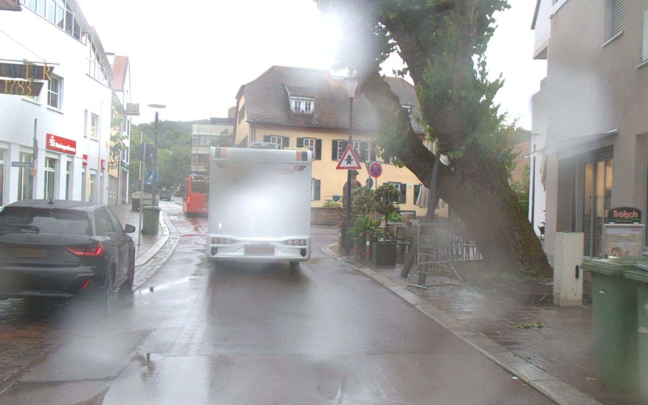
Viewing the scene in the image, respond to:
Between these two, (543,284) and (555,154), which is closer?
(543,284)

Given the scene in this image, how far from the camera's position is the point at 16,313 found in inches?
306

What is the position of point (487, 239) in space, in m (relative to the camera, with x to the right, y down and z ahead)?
(3.17, 0.68, 11.74)

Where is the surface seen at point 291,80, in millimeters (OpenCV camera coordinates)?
(-2805, -10063, 52341)

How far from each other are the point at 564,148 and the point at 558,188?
1.21m

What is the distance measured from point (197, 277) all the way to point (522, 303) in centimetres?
636

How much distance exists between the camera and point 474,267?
40.2ft

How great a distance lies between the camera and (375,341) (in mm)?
7033

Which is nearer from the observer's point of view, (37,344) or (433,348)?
(433,348)

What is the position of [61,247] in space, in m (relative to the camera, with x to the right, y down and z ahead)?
(-3.27, 0.54, 7.55)

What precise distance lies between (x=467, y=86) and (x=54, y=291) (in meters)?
6.94

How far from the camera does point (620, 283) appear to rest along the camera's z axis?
508 centimetres

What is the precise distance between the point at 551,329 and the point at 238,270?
6744 millimetres

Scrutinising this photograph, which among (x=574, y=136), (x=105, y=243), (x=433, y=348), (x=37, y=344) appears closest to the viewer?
(x=433, y=348)

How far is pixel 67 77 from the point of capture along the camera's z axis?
29524 millimetres

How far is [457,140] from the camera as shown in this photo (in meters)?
10.9

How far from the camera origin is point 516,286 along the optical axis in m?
10.4

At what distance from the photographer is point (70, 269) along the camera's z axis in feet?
24.8

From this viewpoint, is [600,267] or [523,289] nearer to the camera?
[600,267]

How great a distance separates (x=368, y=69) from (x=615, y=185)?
6.25 m

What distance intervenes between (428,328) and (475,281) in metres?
4.32

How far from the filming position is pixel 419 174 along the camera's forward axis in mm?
12132

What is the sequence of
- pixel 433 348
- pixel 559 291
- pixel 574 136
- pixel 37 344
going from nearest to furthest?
pixel 433 348 → pixel 37 344 → pixel 559 291 → pixel 574 136
